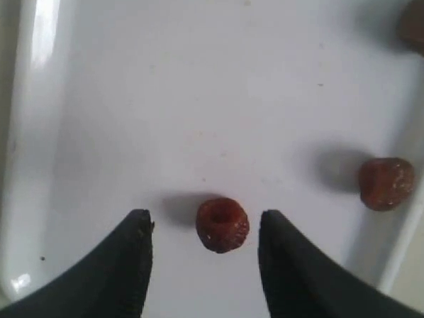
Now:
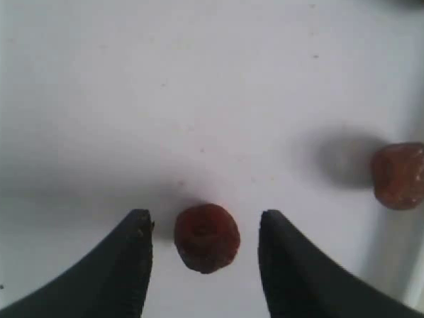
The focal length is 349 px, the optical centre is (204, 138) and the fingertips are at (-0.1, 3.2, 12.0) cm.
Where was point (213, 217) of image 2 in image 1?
[228, 208]
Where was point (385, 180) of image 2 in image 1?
[369, 187]
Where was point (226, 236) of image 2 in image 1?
[238, 224]
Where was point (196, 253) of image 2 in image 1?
[213, 236]
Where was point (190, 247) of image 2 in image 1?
[209, 230]
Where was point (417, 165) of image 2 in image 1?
[395, 175]
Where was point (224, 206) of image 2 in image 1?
[237, 200]
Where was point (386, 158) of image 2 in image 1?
[370, 169]
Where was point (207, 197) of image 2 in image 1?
[223, 192]
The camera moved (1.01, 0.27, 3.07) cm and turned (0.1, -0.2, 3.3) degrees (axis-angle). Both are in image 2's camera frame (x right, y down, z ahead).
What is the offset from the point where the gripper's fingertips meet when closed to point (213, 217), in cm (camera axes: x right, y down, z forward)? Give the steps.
In image 1: (228, 208)
Lens distortion: small
With the camera's turn undone = (228, 208) rotated by (-0.1, 0.2, -3.3) degrees = (233, 207)
Parallax in x = 233 - 213 = 20 px
Pixels from centre = 233 - 204 = 29 px
Depth = (focal length · move right - pixels from centre · move ahead) / parallax = (349 · 1.01 - 29 · 3.07) / 20 = (352.49 - 89.03) / 20 = 263.46 / 20 = 13.2 cm
Right of the camera = (x - centre x) · depth / focal length = (213 - 204) · 13.2 / 349 = 0.3 cm
Down from the camera = (y - centre y) · depth / focal length = (217 - 138) · 13.2 / 349 = 3.0 cm
Offset = (right, down, depth) - fingertips = (0.3, 3.0, 13.2) - (-0.1, 3.2, 12.0) = (0.4, -0.2, 1.2) cm
Between the fingers? maybe
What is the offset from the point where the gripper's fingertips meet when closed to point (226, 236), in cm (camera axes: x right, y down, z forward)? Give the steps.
In image 1: (238, 224)
Lens distortion: small
With the camera's turn undone = (238, 224) rotated by (-0.1, 0.2, -3.3) degrees = (244, 223)
Parallax in x = 244 - 226 = 18 px
Pixels from centre = 244 - 204 = 40 px
Depth = (focal length · move right - pixels from centre · move ahead) / parallax = (349 · 1.01 - 40 · 3.07) / 18 = (352.49 - 122.8) / 18 = 229.69 / 18 = 12.8 cm
Right of the camera = (x - centre x) · depth / focal length = (226 - 204) · 12.8 / 349 = 0.8 cm
Down from the camera = (y - centre y) · depth / focal length = (236 - 138) · 12.8 / 349 = 3.6 cm
Offset = (right, down, depth) - fingertips = (0.8, 3.6, 12.8) - (-0.1, 3.2, 12.0) = (0.9, 0.4, 0.8) cm
Between the fingers? maybe
